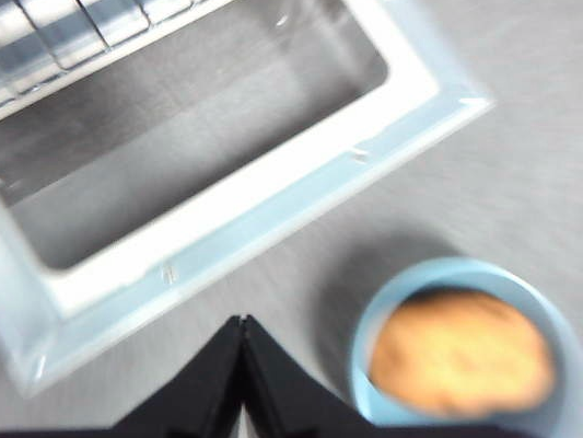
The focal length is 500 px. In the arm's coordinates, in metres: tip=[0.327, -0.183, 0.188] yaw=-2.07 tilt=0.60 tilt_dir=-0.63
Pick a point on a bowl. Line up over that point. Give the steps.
Bowl: at (364, 342)
Spot straight below the gripper: (217, 352)
Gap right in the image ~ 0.079 m
Gap up in the image ~ 0.005 m
Image right, in the arm's axes = (cos(yaw), sin(yaw)) = (cos(-2.07), sin(-2.07)) = (-0.479, -0.878)
Image up, in the arm's axes = (-sin(yaw), cos(yaw)) = (0.878, -0.479)
Move = gap right * image right + gap up * image up = 0.079 * (-0.479, -0.878) + 0.005 * (0.878, -0.479) = (-0.033, -0.072) m
Goal = tip + move = (0.327, -0.183) + (-0.033, -0.072) = (0.294, -0.255) m
Distance to move = sqrt((-0.033)**2 + (-0.072)**2) = 0.079 m
Lined up already (within 0.02 m)? 0.079 >= 0.02, so no
